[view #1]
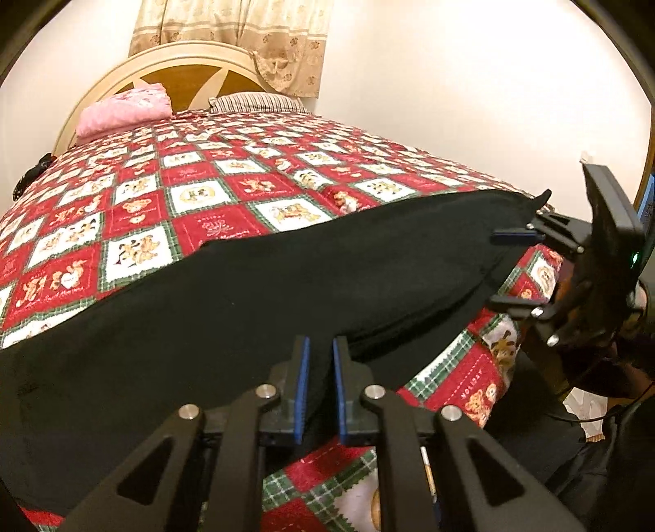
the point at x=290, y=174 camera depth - 39.3 cm
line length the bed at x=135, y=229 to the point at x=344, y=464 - 29.7 cm
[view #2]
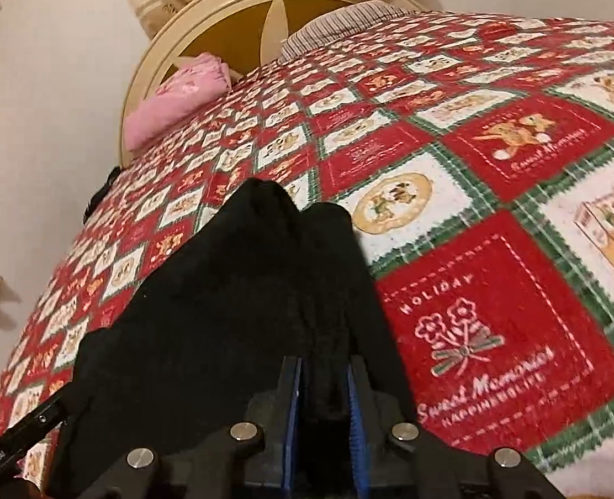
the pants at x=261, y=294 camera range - 17.0 cm
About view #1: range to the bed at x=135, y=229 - 22.6 cm
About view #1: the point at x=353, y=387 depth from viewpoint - 8.4 cm
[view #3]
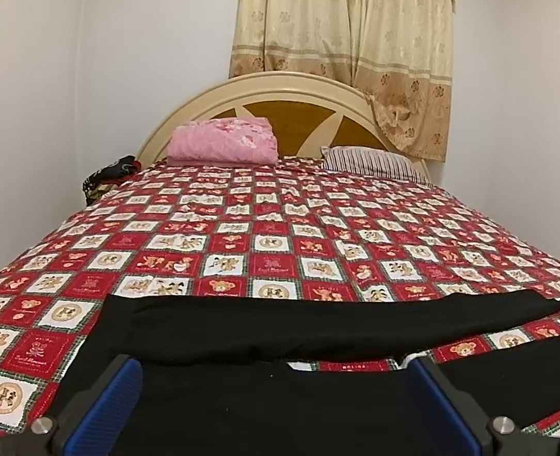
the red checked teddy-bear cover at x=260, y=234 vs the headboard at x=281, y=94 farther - The headboard
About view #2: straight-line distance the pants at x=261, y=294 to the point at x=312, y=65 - 96.1 cm
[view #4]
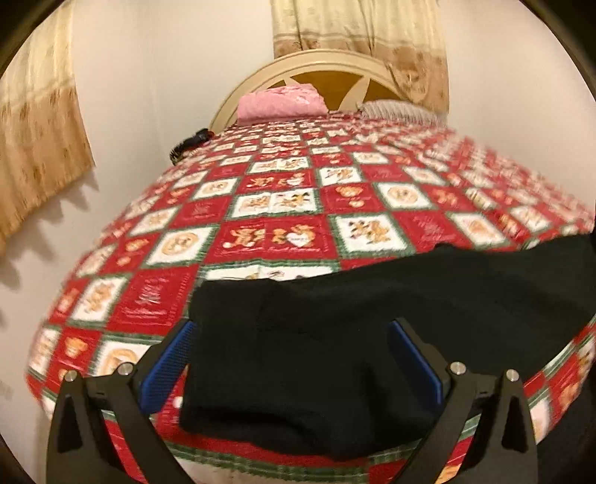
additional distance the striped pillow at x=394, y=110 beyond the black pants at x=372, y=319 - 105.0 cm
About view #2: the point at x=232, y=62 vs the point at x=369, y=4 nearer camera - The point at x=369, y=4
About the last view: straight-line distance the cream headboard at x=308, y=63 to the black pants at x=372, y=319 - 181.2 cm
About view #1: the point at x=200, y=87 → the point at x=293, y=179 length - 153.0 cm
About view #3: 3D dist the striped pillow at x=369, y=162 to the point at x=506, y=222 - 121.4 cm
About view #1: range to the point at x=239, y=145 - 50.9 cm
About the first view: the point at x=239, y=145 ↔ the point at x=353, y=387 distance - 59.0 cm
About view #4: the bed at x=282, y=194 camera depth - 37.3 cm
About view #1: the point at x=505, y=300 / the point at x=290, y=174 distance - 36.2 cm
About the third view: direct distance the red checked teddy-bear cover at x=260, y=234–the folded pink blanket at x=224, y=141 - 94.6 cm
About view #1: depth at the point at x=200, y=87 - 114.3 cm
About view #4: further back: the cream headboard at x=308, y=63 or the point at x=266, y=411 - The cream headboard at x=308, y=63
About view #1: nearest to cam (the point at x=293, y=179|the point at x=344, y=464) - The point at x=344, y=464
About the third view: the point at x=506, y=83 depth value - 173.3 cm
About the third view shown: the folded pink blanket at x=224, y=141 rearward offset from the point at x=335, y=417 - 124.8 cm
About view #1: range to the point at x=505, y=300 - 16.1 cm
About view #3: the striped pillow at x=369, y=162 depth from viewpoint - 164.4 cm
